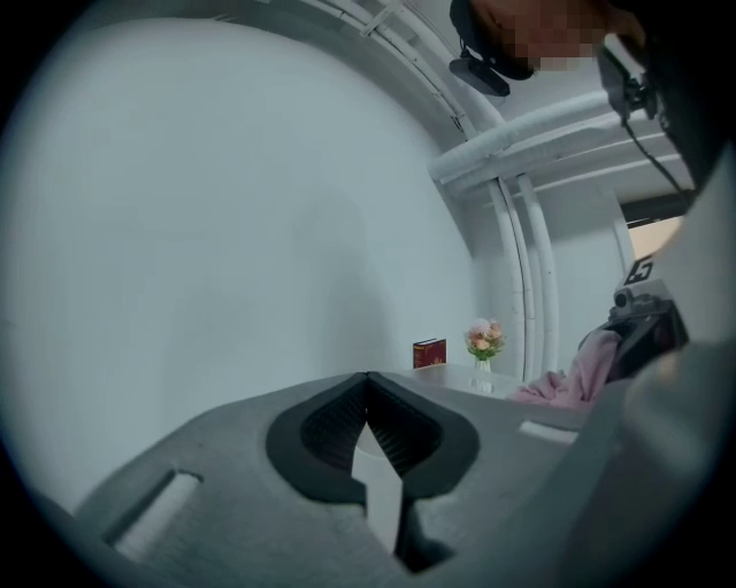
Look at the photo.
What distance is there between the spot at (369,146) and the red book near (428,353)? Report lengths in metres.

0.874 m

What is the depth separation between the spot at (312,376) and the spot at (459,335), the farther of the two? Report lengths in metres.

0.532 m

The spot at (312,376) and the spot at (254,250): distance? Report lengths in metres.

0.307 m

How far away from the viewer does the spot at (281,207) sit? Report lengths in metres.

0.364 m

From the camera's point of view, which is nearer: the spot at (254,250) or the red book near (428,353)?

the spot at (254,250)

Distance of the spot at (401,140) from the lens? Report lengths in metres.

0.788 m

